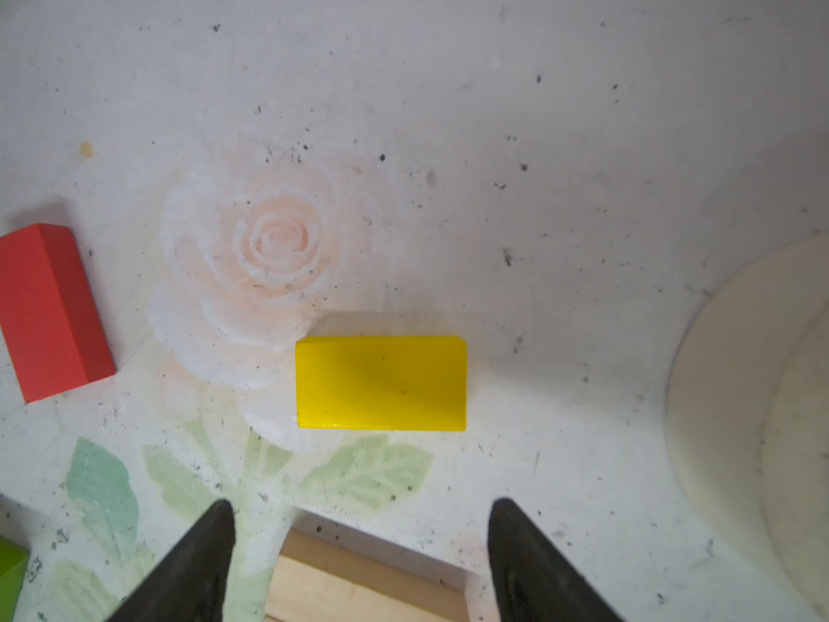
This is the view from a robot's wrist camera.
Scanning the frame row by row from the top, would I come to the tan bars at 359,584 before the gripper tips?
No.
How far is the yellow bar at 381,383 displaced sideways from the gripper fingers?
It comes to 0.8 centimeters to the right.
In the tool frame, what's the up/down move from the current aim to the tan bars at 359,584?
You need 6.2 centimeters down.
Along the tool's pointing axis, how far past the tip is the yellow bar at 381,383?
4.6 centimeters along the approach axis.
